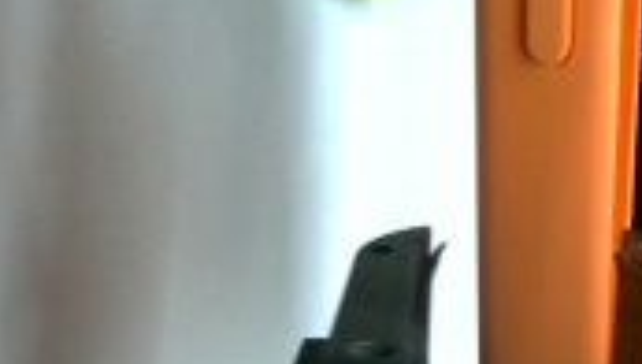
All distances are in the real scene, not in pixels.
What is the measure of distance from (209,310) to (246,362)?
0.020m

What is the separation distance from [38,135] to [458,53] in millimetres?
223

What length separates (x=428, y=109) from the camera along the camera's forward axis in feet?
0.997

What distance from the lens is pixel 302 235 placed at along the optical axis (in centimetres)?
21.7

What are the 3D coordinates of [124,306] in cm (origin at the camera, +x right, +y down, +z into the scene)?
(-3.6, 2.4, 15.8)

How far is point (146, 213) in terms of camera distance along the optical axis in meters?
0.165

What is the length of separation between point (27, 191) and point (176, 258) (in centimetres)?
4.0

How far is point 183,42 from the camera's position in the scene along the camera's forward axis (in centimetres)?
17.7

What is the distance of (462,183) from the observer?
0.334m

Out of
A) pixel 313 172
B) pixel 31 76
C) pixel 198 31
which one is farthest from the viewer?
pixel 313 172

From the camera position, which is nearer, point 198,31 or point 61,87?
point 61,87

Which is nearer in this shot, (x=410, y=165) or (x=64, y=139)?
(x=64, y=139)

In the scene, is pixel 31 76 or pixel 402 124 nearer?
pixel 31 76

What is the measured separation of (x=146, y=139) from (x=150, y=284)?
0.028 meters

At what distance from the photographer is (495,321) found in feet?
0.303

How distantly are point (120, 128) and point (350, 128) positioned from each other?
0.097 meters

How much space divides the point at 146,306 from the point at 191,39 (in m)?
0.057

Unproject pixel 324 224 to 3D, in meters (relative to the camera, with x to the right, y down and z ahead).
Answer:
(0.002, 0.012, 0.229)

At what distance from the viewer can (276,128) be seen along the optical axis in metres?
0.208

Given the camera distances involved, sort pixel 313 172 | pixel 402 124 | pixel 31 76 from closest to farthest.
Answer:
pixel 31 76, pixel 313 172, pixel 402 124

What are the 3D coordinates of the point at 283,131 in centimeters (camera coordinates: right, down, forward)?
(-0.9, -1.3, 21.2)

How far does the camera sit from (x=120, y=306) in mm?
157

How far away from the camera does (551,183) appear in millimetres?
89
